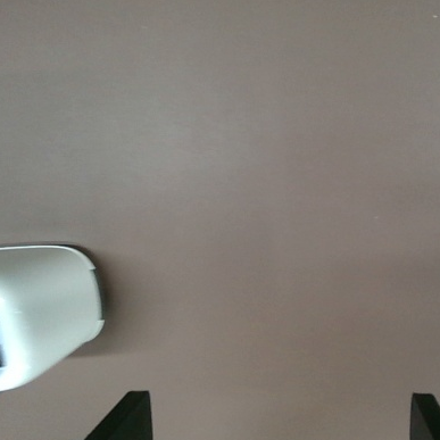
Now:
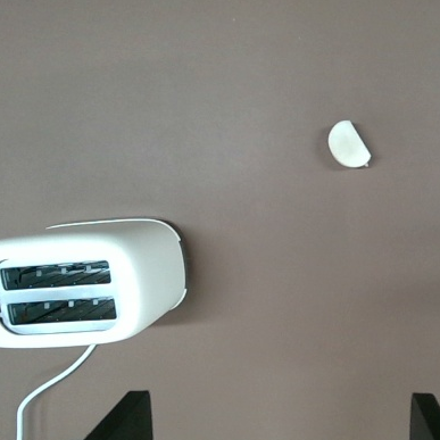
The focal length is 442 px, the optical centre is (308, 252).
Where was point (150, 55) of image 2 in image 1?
[53, 64]
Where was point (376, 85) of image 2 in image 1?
[303, 102]
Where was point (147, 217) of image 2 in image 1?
[56, 243]
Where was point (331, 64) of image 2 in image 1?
[253, 78]
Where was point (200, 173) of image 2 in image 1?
[114, 195]
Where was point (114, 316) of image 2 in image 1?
[0, 364]
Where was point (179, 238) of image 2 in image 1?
[91, 266]
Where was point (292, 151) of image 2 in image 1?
[213, 173]
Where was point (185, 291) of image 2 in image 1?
[102, 322]
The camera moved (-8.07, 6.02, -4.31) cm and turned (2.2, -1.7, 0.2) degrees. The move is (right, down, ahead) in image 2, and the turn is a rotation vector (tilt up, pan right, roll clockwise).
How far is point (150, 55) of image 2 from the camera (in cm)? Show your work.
Match in image 1: (53, 64)
Lens distortion: small
Corrected for the turn = (53, 64) rotated by (-2.2, 1.7, -0.2) degrees = (73, 87)
Shift in x = 73 - 150 = -77 px
Pixels from centre = 73 - 308 = -235 px
Depth = (focal length · move right - pixels from centre · move ahead) / shift = (442 · (-8.07) - (-235) · (-4.31)) / (-77) = (-3566.94 - 1012.85) / (-77) = -4579.79 / (-77) = 59.5 cm
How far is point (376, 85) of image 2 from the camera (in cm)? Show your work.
Match in image 1: (303, 102)
Lens distortion: small
Corrected for the turn = (303, 102) rotated by (-2.2, 1.7, -0.2) degrees = (316, 121)
Shift in x = 316 - 376 = -60 px
Pixels from centre = 316 - 308 = 8 px
Depth = (focal length · move right - pixels from centre · move ahead) / shift = (442 · (-8.07) - 8 · (-4.31)) / (-60) = (-3566.94 - (-34.48)) / (-60) = -3532.46 / (-60) = 58.9 cm
